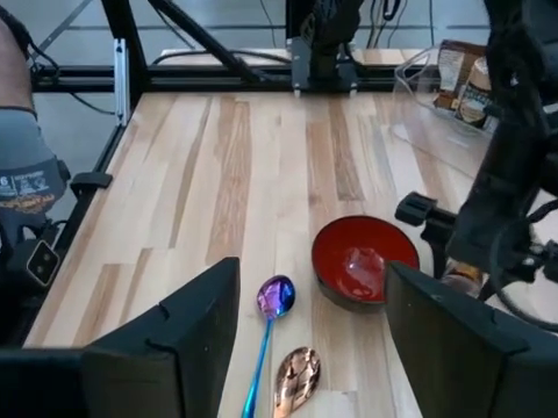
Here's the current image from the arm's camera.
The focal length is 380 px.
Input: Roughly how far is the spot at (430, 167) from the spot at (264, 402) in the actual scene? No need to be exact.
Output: About 0.43 m.
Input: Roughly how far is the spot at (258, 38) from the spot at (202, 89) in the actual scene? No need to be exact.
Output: About 2.34 m.
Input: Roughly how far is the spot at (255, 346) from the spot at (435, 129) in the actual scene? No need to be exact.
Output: About 0.48 m.
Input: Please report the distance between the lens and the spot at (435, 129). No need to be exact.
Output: About 0.66 m.
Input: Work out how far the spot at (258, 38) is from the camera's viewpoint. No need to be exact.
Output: About 2.85 m.
